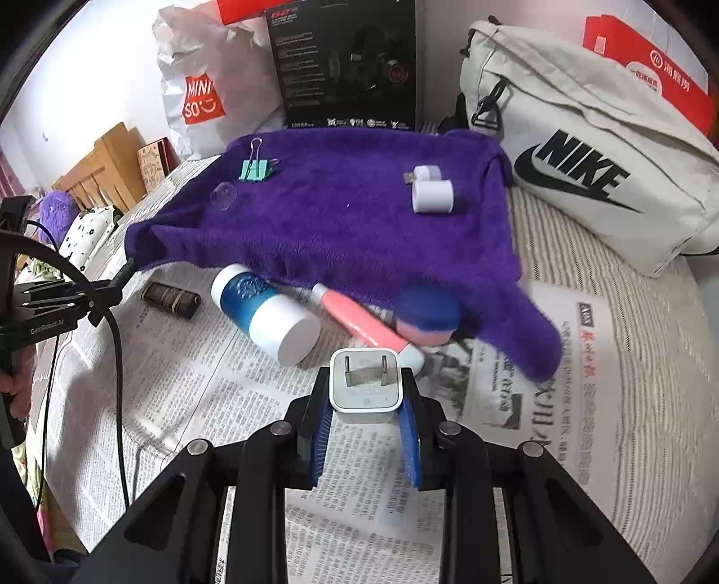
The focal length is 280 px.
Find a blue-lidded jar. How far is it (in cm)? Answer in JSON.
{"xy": [428, 314], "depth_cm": 14.1}
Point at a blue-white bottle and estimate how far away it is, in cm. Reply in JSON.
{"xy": [265, 314], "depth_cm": 14.6}
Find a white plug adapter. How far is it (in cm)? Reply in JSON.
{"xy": [365, 382], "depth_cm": 9.7}
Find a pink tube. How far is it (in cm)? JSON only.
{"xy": [359, 319], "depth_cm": 16.8}
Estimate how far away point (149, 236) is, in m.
0.21
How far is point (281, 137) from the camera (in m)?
0.30
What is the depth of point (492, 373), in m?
0.15
